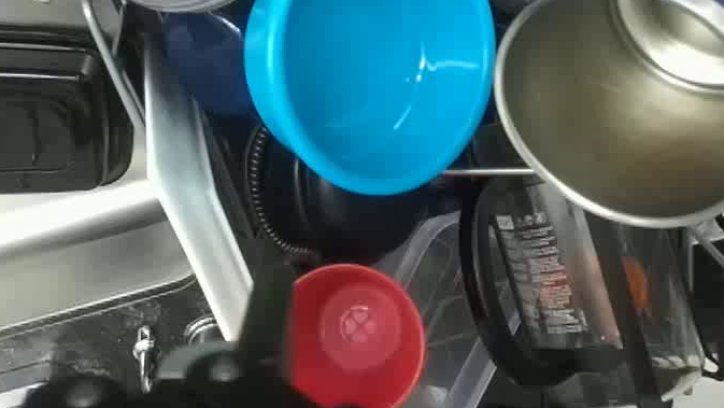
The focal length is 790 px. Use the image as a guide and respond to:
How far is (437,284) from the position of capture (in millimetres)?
469

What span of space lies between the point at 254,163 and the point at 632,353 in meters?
0.237

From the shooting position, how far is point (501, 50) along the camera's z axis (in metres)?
0.265

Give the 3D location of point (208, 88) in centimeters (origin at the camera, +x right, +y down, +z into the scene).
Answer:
(-7.2, -5.4, 37.2)

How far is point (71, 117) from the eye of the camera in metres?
0.651

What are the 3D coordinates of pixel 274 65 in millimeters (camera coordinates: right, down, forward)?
(-34, -54, 304)

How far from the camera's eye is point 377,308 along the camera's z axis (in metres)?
0.385

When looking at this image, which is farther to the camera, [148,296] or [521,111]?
[148,296]

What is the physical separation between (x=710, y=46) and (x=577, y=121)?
7.0 centimetres

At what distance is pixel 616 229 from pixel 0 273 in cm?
53.0

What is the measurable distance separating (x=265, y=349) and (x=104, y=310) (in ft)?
1.811

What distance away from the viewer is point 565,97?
0.299 meters

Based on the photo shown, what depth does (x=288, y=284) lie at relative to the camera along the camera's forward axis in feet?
0.476

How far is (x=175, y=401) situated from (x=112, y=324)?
1.842 ft

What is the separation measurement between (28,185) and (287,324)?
24.10 inches

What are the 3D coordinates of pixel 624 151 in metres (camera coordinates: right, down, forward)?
(0.098, -0.020, 0.295)

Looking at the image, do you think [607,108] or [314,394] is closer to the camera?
[607,108]

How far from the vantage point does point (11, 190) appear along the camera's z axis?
0.680 metres

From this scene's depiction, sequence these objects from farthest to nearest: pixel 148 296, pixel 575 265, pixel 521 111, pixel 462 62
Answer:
pixel 148 296 > pixel 575 265 > pixel 462 62 > pixel 521 111

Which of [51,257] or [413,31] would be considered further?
[51,257]

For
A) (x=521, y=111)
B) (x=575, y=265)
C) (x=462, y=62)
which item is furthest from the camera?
(x=575, y=265)

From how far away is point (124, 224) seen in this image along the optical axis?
2.353 feet

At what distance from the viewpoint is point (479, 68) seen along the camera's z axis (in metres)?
0.366
